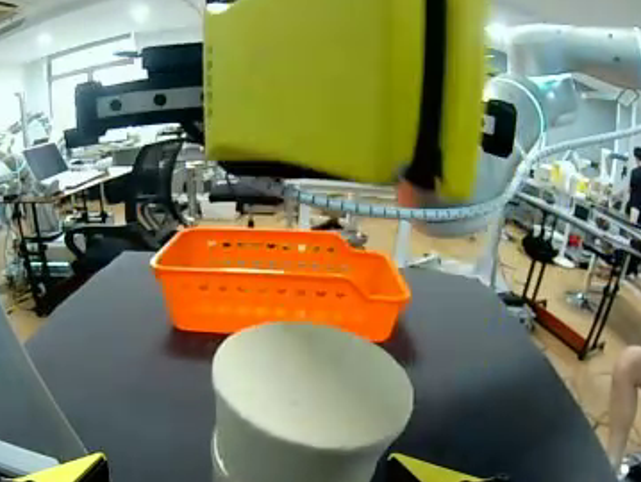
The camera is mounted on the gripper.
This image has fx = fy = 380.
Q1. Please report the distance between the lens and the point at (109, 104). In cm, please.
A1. 10.7 centimeters

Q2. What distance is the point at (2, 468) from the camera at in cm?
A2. 17.6 centimeters

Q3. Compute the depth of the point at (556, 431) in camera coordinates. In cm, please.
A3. 30.9 centimeters

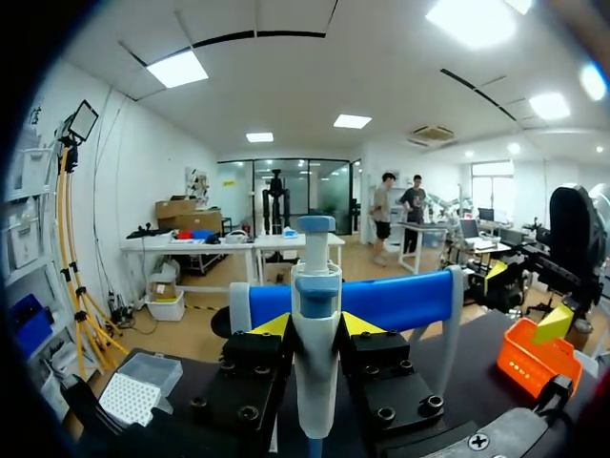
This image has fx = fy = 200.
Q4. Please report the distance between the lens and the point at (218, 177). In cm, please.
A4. 532.5 centimeters

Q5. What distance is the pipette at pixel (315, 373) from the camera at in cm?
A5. 10.5 centimeters

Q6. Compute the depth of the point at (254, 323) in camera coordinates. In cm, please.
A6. 18.8 centimeters

